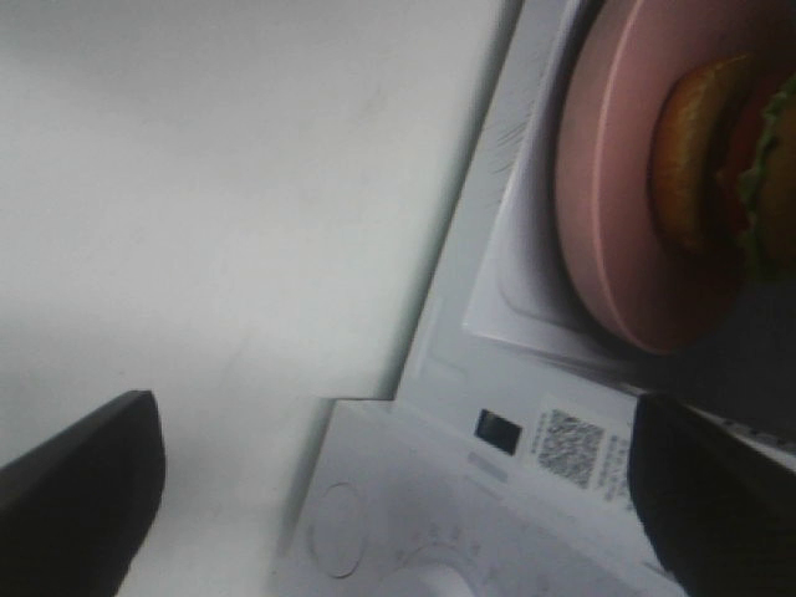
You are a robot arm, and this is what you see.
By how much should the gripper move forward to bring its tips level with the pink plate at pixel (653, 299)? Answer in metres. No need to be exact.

About 0.21 metres, forward only.

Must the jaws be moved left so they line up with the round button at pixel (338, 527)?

Yes

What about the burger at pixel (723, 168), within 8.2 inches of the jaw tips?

No

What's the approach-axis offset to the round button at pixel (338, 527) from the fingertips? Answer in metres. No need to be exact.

About 0.11 metres along the axis.

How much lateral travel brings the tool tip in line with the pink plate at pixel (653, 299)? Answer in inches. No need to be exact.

6 inches to the right, roughly.

